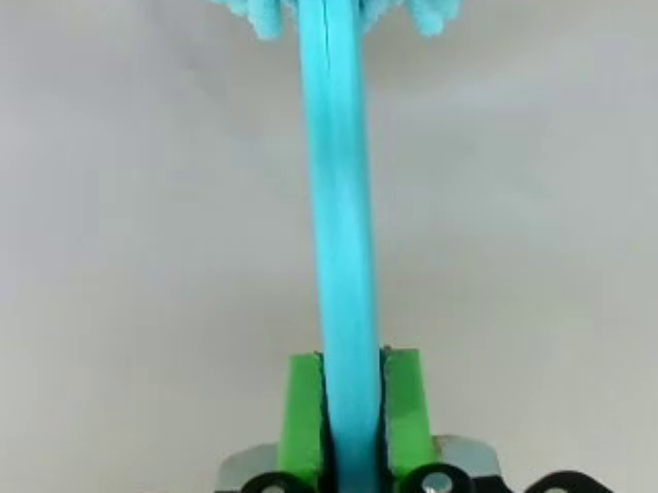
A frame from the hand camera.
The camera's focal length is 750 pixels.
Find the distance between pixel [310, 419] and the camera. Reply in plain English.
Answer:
Pixel [310, 419] is at a depth of 12.6 centimetres.
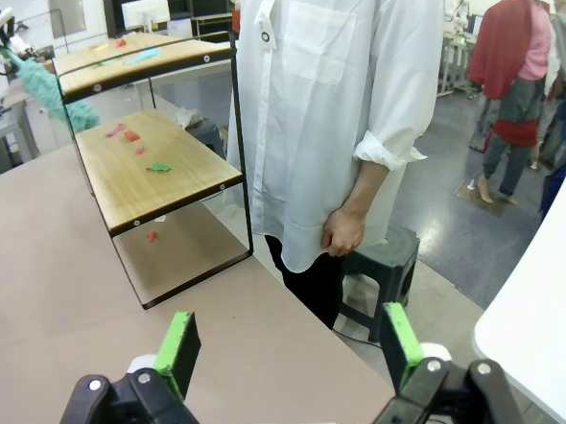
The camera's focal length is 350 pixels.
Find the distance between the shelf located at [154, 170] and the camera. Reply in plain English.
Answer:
The shelf located at [154, 170] is at a depth of 51.0 centimetres.
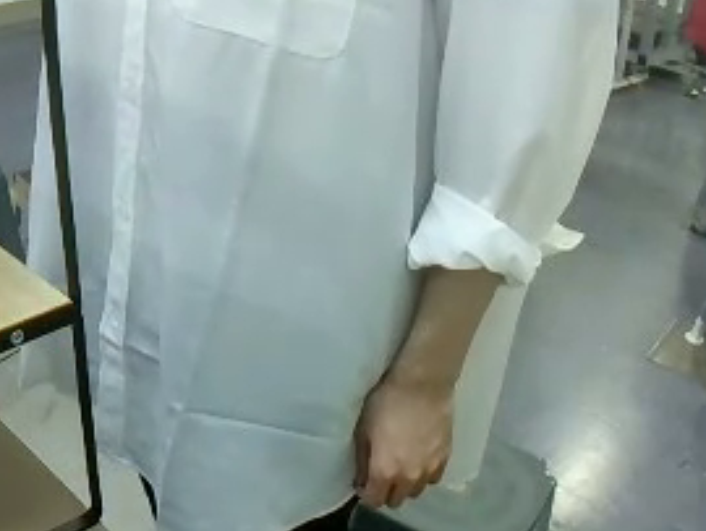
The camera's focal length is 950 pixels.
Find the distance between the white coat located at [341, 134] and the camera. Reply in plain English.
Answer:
The white coat located at [341, 134] is at a depth of 59.8 centimetres.
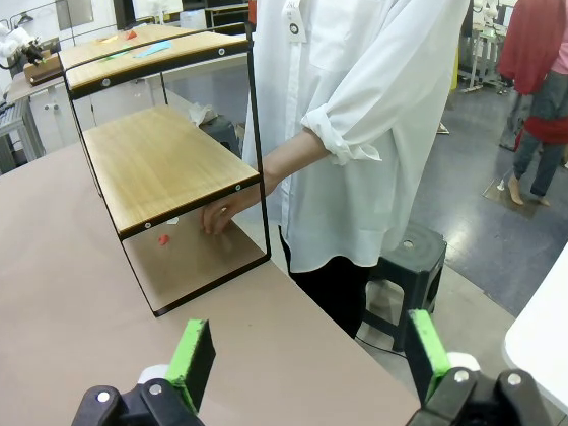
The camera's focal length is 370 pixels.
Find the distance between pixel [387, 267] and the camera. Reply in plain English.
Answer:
Pixel [387, 267] is at a depth of 119.6 centimetres.
